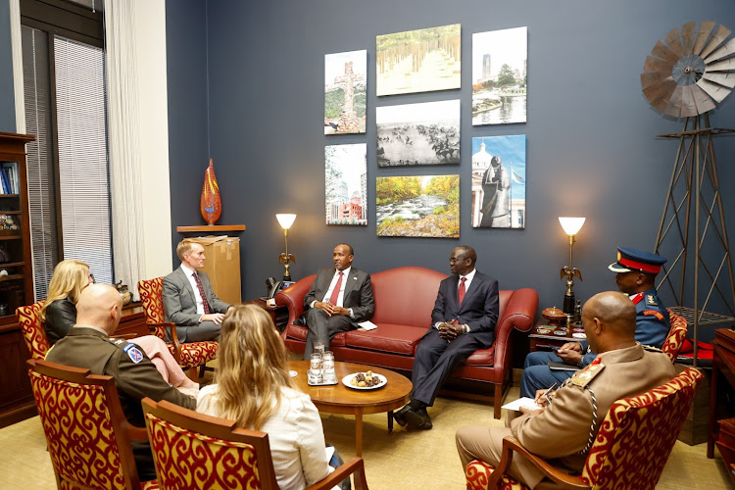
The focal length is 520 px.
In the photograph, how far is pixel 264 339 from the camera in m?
1.88

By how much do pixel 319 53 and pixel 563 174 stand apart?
3.08 metres

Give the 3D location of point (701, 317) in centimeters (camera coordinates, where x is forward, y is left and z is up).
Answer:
(423, -271, -58)

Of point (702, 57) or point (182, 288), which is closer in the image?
point (702, 57)

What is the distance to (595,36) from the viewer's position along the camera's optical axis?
4875 millimetres

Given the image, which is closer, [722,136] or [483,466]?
[483,466]

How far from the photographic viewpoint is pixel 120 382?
90.1 inches

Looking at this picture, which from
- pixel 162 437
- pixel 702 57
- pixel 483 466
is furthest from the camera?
pixel 702 57

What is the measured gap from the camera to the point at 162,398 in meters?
2.35

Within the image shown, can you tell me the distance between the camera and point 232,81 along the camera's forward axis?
659 centimetres

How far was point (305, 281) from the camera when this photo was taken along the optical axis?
5.75m

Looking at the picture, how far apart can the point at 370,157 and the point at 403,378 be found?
284cm

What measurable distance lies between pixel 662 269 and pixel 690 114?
1.41 metres

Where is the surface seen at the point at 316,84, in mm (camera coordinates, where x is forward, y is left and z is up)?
(6113, 604, 1881)

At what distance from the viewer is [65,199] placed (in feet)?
17.9

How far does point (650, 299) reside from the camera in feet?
11.3

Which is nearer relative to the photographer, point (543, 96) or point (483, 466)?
point (483, 466)

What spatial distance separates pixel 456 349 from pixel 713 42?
3.11 m

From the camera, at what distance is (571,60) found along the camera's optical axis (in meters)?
4.97

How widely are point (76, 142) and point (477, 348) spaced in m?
4.65

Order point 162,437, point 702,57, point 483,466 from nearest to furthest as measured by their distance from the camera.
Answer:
point 162,437, point 483,466, point 702,57

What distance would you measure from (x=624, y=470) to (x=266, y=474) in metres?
1.35

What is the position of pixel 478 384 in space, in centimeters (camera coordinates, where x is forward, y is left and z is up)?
(501, -107, -134)
